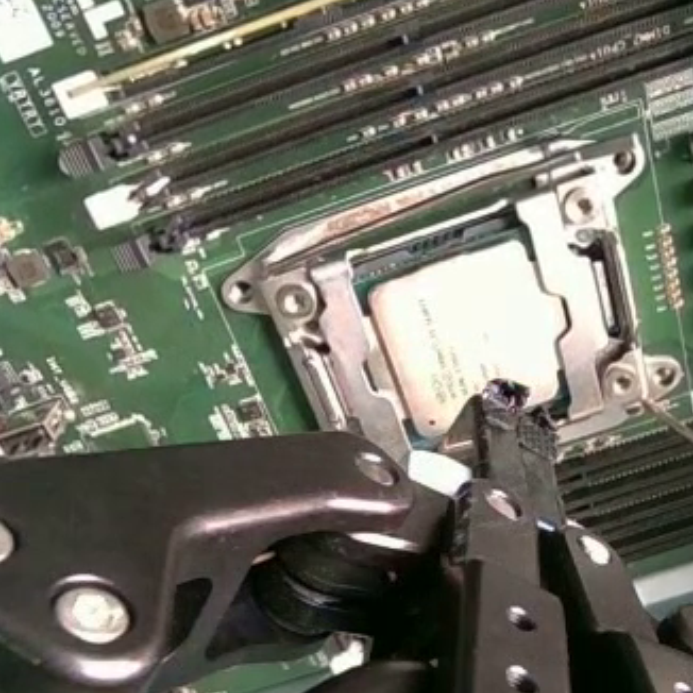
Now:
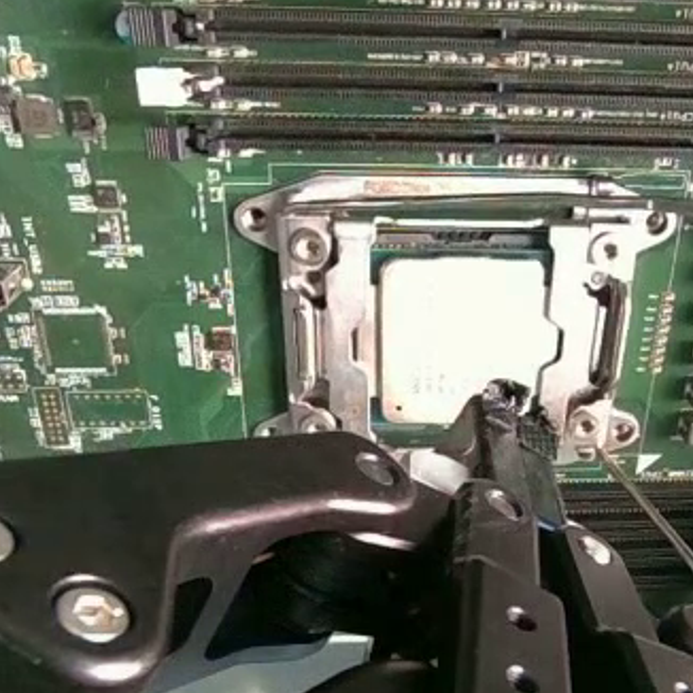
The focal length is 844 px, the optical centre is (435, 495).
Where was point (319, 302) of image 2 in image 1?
[324, 348]
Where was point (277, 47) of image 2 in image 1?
[206, 131]
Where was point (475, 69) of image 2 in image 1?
[391, 81]
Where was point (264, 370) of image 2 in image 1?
[299, 426]
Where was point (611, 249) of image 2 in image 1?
[585, 204]
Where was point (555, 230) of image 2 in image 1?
[522, 205]
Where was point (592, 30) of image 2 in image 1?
[490, 2]
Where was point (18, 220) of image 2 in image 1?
[43, 362]
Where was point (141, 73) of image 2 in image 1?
[90, 201]
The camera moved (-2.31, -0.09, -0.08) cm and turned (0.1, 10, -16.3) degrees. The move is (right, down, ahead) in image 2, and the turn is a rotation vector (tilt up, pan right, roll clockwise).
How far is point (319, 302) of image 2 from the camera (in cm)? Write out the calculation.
Same point in image 1: (324, 348)
Lens distortion: small
Without the rotation = (324, 348) rotated by (-0.1, -10, 16.3) degrees = (219, 297)
Shift in x = 219 - 319 = -100 px
Pixels from centre = 219 - 435 = -216 px
Depth = (focal length · move right - pixels from centre · move ahead) / shift = (844 · (-2.31) - (-216) · (-0.08)) / (-100) = (-1949.64 - 17.28) / (-100) = -1966.92 / (-100) = 19.7 cm
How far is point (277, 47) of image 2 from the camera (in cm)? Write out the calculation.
Same point in image 1: (206, 131)
Lens distortion: small
Without the rotation = (206, 131) rotated by (-0.1, -10, 16.3) degrees = (162, 39)
Shift in x = 162 - 277 = -115 px
Pixels from centre = 162 - 435 = -273 px
Depth = (focal length · move right - pixels from centre · move ahead) / shift = (844 · (-2.31) - (-273) · (-0.08)) / (-115) = (-1949.64 - 21.84) / (-115) = -1971.48 / (-115) = 17.1 cm
